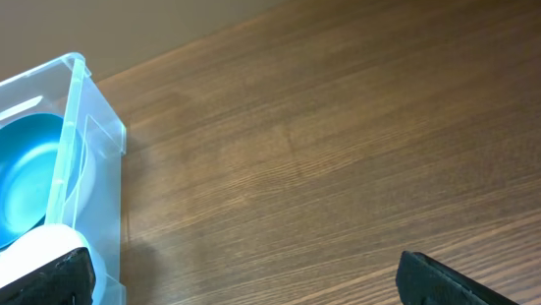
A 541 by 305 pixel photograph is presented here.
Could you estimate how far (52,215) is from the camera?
26.6cm

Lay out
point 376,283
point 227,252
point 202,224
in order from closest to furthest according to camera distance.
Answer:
point 376,283 < point 227,252 < point 202,224

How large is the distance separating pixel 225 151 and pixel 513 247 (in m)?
0.326

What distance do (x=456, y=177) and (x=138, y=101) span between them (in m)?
0.484

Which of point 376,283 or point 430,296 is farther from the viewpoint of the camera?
point 376,283

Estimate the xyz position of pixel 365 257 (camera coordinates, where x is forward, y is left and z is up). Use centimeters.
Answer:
(32.1, -9.4, -10.3)

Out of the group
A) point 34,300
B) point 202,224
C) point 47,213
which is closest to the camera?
point 34,300

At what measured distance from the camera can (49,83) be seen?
0.439 meters

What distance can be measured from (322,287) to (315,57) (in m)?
0.338

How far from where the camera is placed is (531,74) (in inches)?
15.62

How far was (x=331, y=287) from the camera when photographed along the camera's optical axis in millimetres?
312

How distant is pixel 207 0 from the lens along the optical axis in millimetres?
561

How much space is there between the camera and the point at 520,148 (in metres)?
0.349

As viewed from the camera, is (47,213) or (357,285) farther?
(357,285)

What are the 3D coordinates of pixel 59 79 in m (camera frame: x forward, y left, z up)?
(0.439, 0.304, 0.105)

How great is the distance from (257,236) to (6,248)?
29.3 cm

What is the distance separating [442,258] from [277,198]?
0.175 m

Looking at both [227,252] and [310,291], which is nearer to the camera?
[310,291]

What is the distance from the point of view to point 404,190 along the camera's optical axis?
351 millimetres

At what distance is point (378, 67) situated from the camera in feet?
1.511

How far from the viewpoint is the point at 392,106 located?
0.416m

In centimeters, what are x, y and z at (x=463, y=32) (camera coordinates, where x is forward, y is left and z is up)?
(46.1, -27.4, 16.9)

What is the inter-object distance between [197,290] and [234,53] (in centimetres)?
39.0
